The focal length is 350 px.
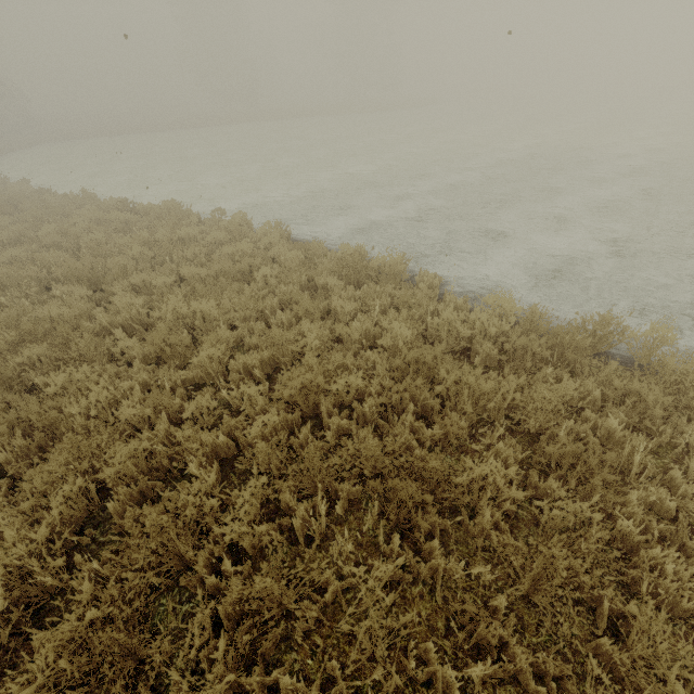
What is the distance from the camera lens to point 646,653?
235cm

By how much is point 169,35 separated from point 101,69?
18.5 metres

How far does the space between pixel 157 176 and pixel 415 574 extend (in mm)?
24575

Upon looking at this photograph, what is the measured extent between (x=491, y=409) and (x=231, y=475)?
299 cm

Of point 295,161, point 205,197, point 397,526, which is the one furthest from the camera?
point 295,161

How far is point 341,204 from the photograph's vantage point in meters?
12.4

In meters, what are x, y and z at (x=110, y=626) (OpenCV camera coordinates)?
(-1.73, 2.04, 2.54)

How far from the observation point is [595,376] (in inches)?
171

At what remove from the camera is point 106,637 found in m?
2.34

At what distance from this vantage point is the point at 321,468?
343 centimetres

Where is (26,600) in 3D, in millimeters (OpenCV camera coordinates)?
(-2539, 2007, 2750)

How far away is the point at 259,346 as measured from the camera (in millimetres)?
5090

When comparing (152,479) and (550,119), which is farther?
(550,119)

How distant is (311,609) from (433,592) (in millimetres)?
992

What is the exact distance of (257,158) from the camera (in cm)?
2373

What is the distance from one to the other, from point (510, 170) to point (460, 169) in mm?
2088

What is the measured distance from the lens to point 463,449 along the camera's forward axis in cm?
390

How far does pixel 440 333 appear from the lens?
17.3 feet

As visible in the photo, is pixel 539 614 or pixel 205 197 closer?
pixel 539 614

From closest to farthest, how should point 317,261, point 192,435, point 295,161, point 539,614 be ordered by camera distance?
point 539,614 → point 192,435 → point 317,261 → point 295,161

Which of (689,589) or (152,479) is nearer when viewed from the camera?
(689,589)

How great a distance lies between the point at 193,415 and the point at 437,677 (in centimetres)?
359
